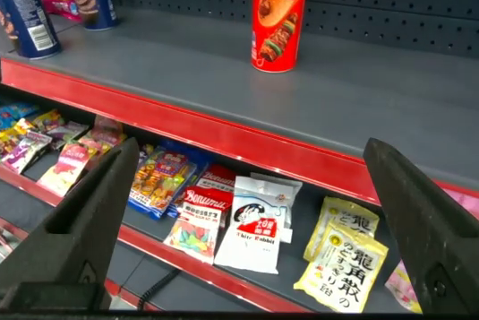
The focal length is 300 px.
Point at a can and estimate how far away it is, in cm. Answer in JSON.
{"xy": [277, 11], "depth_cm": 35.8}
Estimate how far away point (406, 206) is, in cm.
9.7
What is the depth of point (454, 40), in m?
0.452
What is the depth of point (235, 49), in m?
0.490
